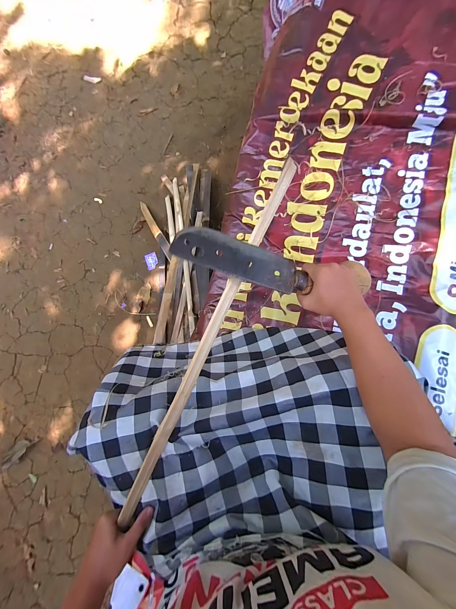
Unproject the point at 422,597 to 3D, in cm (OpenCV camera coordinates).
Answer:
(14.5, 21.9, 18.3)

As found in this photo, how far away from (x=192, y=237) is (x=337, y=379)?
12.94 inches

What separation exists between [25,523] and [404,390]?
5.555 ft

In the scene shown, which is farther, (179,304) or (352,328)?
(179,304)

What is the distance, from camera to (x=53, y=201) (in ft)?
4.30

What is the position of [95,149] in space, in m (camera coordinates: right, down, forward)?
(-0.709, -0.827, 1.311)

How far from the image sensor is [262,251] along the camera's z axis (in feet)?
1.42

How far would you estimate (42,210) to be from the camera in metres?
1.32

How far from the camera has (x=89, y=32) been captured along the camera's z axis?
140.1 cm

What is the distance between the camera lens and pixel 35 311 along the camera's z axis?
1286mm

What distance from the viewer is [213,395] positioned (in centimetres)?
46.2

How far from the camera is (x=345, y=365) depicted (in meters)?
0.41

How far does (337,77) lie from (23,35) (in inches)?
77.92

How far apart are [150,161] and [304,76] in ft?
2.76

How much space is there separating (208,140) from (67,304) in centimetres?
109.0

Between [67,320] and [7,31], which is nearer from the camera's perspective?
[67,320]

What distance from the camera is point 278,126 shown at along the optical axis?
2.245 ft

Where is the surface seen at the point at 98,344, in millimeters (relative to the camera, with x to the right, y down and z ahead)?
(-635, 193, 1197)

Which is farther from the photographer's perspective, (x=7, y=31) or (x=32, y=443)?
(x=7, y=31)

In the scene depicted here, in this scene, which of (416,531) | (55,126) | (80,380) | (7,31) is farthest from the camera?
(7,31)

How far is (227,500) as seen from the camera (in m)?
0.43

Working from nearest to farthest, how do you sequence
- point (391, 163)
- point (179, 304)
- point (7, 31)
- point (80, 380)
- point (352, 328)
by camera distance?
point (352, 328), point (391, 163), point (179, 304), point (80, 380), point (7, 31)

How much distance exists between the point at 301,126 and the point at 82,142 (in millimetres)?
1240
